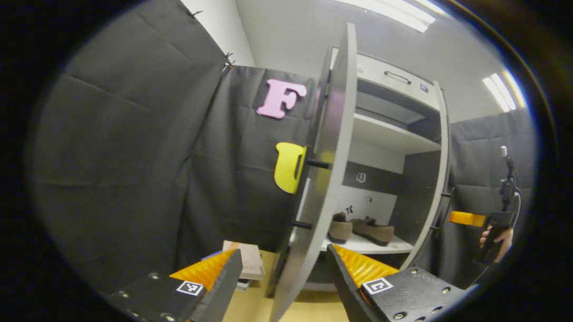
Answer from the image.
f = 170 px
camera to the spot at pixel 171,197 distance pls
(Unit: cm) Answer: 75 centimeters
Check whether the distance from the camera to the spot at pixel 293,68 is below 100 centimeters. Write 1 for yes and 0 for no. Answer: 0
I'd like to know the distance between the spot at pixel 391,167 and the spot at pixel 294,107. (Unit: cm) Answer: 72 centimeters
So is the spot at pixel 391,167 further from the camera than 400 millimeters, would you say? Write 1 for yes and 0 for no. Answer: 1
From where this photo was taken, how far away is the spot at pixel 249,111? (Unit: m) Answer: 1.02 meters
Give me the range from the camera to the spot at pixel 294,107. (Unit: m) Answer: 1.05 meters
